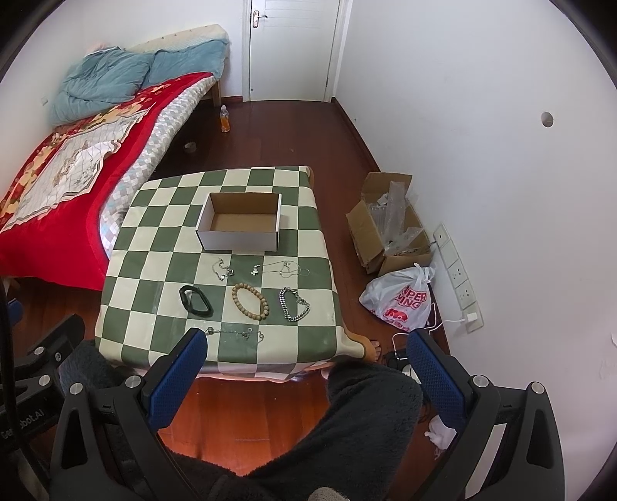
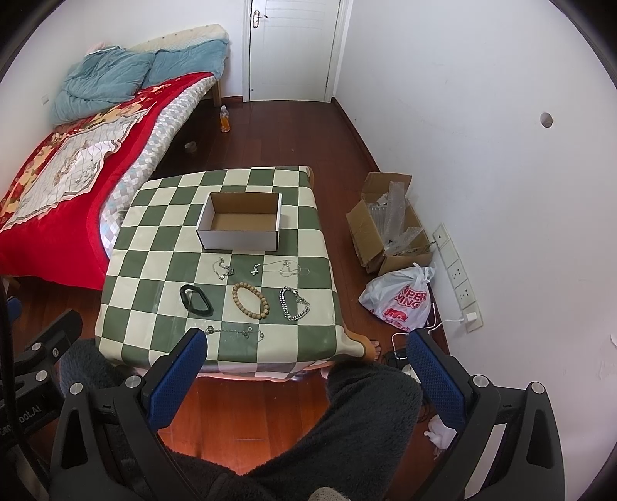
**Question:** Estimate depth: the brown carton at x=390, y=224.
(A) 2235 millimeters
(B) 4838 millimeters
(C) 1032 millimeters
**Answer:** C

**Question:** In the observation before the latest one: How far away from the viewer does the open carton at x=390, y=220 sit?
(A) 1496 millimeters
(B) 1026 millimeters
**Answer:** B

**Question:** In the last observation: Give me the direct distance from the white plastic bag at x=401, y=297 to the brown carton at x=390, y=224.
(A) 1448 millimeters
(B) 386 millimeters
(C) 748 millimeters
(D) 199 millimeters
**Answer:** B

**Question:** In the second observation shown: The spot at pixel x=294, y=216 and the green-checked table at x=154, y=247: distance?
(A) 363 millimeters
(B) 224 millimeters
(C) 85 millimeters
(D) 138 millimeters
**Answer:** A

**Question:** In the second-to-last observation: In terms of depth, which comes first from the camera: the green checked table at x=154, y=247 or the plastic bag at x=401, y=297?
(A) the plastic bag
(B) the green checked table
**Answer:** B

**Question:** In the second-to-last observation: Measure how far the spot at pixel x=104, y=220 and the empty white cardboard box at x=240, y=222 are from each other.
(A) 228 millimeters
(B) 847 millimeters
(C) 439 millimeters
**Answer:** C

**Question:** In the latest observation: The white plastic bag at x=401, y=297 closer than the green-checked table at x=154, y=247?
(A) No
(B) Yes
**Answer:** A

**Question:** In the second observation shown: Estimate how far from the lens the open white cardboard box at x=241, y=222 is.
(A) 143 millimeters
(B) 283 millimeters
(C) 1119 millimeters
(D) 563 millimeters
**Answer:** D

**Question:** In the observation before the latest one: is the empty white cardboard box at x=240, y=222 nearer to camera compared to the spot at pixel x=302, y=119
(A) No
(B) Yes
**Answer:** B

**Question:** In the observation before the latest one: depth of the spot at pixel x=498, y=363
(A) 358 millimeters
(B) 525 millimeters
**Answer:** B

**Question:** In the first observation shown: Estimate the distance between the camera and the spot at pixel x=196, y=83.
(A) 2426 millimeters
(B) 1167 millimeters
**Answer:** B

